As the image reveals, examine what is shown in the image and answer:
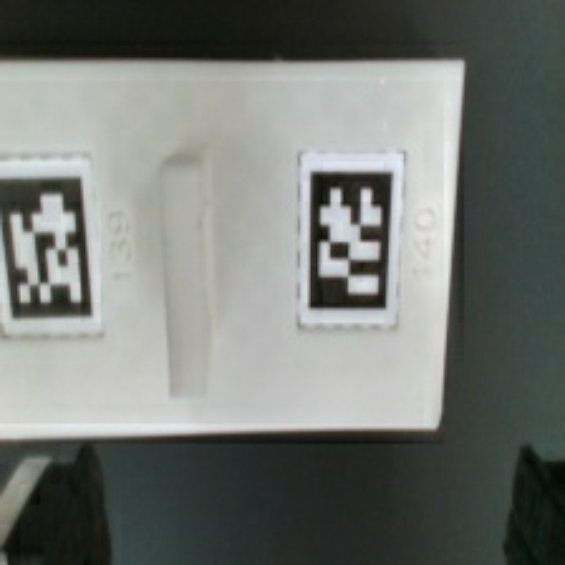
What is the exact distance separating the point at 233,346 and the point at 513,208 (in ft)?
0.265

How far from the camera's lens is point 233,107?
0.301 feet

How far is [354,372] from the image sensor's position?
0.103 m

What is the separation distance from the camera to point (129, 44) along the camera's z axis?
0.339 ft

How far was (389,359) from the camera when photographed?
10.3 cm

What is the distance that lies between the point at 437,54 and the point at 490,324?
47 mm

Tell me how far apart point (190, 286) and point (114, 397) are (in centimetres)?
3.6

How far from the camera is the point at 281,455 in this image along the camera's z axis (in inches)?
4.85

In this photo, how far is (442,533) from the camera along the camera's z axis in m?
0.129

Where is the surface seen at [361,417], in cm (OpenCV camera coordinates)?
(2.0, 2.1, 10.5)

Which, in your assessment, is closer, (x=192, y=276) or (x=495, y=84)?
(x=192, y=276)

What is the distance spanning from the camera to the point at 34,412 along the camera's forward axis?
0.101m

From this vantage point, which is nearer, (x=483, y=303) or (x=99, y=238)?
(x=99, y=238)

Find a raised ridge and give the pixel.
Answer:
[182, 273]

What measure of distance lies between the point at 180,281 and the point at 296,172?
0.032 metres

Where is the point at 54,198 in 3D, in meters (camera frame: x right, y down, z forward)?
(-0.054, -0.010, 0.093)

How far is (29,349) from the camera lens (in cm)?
9.8
